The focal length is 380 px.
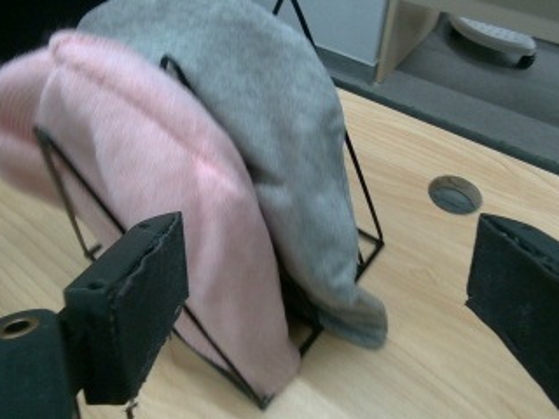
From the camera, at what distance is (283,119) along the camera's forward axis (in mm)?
170

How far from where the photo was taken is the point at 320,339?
0.269m

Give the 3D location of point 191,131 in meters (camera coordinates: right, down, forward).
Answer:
(-0.035, -0.031, 0.153)

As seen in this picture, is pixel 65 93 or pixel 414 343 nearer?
pixel 65 93

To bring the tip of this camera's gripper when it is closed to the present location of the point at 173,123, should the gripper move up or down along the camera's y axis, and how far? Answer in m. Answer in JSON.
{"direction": "up", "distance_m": 0.040}

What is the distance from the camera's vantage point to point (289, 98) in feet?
0.555

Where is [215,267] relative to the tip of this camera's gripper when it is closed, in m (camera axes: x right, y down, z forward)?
(-0.041, 0.019, 0.053)

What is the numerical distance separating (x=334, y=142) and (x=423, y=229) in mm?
186

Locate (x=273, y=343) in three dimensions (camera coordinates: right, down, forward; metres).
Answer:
(-0.003, 0.077, 0.219)

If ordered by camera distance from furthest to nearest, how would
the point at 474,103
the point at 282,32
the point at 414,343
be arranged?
the point at 474,103, the point at 414,343, the point at 282,32

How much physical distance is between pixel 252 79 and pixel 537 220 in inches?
11.70

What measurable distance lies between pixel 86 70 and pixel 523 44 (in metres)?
1.804

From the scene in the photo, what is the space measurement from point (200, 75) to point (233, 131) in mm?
29

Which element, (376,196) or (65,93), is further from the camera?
(376,196)

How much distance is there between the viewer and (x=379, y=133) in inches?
16.09

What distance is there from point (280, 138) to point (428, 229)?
208 mm

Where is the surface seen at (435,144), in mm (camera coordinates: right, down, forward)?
(166, -69, 395)

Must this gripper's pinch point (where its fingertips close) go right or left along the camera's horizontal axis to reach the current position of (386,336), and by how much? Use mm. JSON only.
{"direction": "right", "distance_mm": 63}

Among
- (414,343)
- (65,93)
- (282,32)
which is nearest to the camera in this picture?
(65,93)

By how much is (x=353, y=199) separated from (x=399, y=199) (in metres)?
0.042

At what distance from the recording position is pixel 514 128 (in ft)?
4.241

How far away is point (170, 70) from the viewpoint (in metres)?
0.173

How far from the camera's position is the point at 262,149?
0.171 metres

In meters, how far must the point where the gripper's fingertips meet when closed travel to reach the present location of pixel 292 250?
0.073

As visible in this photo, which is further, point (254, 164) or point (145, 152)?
point (254, 164)

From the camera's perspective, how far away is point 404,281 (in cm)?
29.5

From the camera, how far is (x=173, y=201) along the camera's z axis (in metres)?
0.152
